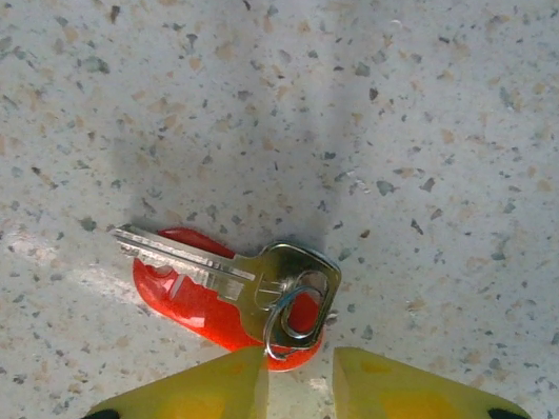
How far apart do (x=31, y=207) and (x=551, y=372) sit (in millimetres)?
133

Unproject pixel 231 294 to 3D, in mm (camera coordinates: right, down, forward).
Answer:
(-11, 20, 97)

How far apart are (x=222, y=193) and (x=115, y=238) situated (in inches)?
1.12

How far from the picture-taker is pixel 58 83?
0.310 feet

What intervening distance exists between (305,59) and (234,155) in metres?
0.03

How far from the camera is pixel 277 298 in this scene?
96 millimetres

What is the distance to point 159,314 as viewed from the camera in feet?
0.34

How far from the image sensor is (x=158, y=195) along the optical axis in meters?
0.10

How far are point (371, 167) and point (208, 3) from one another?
5.1cm

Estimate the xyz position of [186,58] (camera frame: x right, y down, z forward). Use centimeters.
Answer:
(-2.0, -3.3, 9.2)

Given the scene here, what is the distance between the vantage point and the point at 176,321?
0.328ft

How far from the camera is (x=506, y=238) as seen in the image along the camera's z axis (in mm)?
94

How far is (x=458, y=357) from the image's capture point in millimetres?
99

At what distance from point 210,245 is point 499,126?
0.07 m

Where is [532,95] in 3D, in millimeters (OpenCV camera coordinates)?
(56, -25, 89)

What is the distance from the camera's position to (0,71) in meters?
0.10

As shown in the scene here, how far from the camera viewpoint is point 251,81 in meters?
0.09

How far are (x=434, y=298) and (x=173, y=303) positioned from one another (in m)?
0.06
